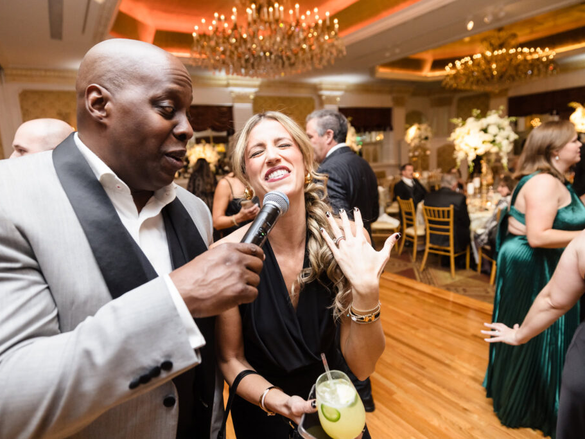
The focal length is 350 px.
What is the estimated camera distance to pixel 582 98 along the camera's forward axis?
9548 mm

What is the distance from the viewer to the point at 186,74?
0.91 metres

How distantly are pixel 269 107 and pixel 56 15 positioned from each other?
5.90 metres

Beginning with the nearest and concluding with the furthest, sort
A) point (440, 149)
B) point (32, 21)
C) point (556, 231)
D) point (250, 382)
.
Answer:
point (250, 382), point (556, 231), point (32, 21), point (440, 149)

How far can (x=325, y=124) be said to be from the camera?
3.00 m

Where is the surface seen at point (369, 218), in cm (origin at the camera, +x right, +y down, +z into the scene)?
(65, -1, 301)

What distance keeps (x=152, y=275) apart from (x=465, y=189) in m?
8.34

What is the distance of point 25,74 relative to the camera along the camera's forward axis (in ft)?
21.9

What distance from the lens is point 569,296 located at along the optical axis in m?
1.51

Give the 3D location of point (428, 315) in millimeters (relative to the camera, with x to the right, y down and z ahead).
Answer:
(1482, 1044, 3891)

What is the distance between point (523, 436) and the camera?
230 centimetres

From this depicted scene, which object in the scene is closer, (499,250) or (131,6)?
(499,250)

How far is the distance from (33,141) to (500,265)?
2.98 meters

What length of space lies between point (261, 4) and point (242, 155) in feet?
13.3

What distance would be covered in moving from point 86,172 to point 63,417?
0.52 m

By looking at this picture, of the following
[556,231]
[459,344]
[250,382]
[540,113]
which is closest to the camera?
[250,382]

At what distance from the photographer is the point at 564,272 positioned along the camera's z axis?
149 centimetres

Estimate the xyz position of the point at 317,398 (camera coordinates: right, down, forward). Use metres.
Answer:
(0.06, 0.45, 0.89)

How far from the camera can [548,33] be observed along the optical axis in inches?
324

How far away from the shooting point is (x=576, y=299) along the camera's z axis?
1517mm

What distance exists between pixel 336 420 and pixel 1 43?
6.96 metres

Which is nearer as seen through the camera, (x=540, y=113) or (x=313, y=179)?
(x=313, y=179)

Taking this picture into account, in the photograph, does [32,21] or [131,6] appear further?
[131,6]
